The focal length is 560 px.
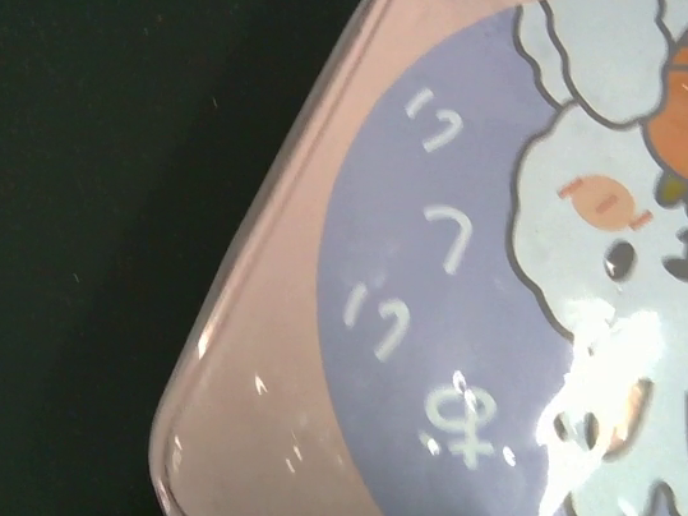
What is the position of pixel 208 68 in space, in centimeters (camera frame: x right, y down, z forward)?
(-4.8, -6.7, 19.3)

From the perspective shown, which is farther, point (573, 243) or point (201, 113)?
point (201, 113)

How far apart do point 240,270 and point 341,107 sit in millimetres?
42

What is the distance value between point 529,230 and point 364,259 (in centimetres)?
3.8

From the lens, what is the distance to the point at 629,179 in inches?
5.26

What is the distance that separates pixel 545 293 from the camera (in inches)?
4.83

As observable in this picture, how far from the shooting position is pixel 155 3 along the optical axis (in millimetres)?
196

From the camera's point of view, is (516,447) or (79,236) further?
(79,236)

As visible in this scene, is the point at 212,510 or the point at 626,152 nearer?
the point at 212,510

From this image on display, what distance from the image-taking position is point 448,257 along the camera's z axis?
11.9 cm

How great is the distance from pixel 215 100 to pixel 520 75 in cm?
10.4

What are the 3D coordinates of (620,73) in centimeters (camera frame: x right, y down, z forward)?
(6.6, -4.4, 13.8)

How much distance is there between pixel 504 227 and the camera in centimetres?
12.3

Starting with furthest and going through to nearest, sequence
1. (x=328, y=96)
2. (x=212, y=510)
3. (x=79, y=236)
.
(x=79, y=236) > (x=328, y=96) > (x=212, y=510)

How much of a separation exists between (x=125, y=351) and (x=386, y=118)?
0.359 feet

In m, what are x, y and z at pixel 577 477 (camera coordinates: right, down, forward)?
(0.047, 0.045, 0.116)

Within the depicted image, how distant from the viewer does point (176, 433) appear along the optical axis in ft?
0.329

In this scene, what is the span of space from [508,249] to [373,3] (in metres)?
0.065

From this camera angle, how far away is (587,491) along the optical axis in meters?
0.116

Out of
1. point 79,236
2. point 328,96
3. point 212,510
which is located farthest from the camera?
point 79,236

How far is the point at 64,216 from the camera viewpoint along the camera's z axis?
0.177 metres

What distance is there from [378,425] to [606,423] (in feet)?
0.162

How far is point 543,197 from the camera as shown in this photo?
0.127m
